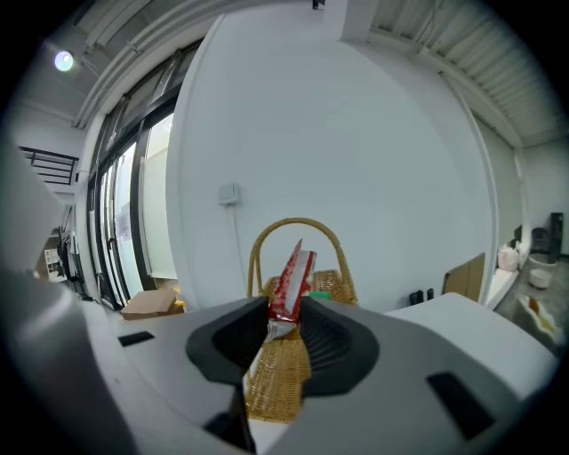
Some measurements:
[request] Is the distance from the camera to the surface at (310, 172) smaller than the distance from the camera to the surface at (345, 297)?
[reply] Nope
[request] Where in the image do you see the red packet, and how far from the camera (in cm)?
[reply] (292, 280), 11.8cm
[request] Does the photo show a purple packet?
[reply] Nope
